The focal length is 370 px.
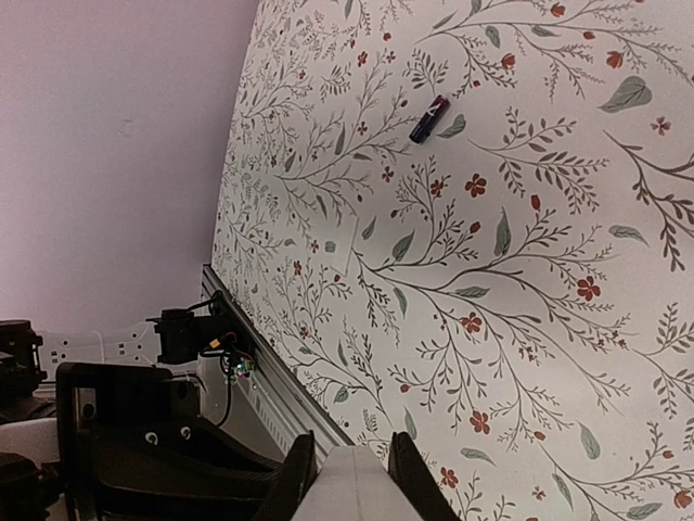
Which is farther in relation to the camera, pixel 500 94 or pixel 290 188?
pixel 290 188

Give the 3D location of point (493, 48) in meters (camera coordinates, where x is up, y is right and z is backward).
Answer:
(0.152, 0.105, -0.223)

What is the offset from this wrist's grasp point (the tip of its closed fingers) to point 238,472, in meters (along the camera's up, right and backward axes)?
(-0.020, -0.039, -0.014)

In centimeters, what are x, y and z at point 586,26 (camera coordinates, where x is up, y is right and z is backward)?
(14.5, 14.8, -16.6)

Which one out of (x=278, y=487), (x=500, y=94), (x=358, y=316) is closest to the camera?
(x=278, y=487)

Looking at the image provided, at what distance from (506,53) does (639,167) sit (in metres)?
0.122

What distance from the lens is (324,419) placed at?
0.398 m

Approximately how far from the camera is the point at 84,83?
1.663 ft

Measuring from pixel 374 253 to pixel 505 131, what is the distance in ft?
0.517

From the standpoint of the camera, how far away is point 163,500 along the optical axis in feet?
0.321

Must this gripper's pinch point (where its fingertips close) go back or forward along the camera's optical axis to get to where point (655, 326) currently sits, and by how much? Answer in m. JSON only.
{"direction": "forward", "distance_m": 0.054}

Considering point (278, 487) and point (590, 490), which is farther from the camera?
point (590, 490)

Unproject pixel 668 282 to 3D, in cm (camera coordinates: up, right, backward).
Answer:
(-1.2, 16.7, -14.3)

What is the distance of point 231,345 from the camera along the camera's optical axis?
1.913 ft

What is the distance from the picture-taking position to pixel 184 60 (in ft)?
1.977

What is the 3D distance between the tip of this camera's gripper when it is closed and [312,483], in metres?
0.022

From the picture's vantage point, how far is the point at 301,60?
0.442m

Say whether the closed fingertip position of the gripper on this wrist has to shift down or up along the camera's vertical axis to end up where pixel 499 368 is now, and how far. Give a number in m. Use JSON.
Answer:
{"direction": "down", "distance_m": 0.021}

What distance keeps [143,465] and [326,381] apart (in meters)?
0.305

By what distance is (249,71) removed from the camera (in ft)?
1.961

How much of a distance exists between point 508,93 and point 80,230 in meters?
0.737

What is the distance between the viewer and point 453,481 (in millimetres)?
252

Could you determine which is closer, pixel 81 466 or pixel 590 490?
pixel 81 466

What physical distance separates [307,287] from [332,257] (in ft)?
0.199

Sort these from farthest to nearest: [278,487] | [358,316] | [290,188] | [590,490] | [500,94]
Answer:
[290,188] > [358,316] > [500,94] > [590,490] > [278,487]

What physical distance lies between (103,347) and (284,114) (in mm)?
416

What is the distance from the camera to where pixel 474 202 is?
24.7cm
